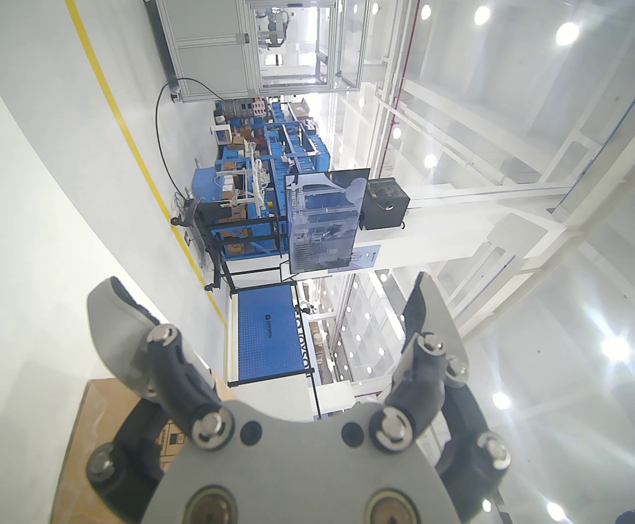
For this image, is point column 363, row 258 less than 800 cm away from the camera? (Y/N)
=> Y
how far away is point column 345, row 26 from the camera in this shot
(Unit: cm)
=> 238.9 cm
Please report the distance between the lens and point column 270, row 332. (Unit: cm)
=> 350.8 cm
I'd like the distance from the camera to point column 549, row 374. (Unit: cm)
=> 391.1 cm
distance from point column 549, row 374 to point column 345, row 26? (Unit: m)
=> 6.198 m
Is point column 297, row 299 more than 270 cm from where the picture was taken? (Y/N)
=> Y
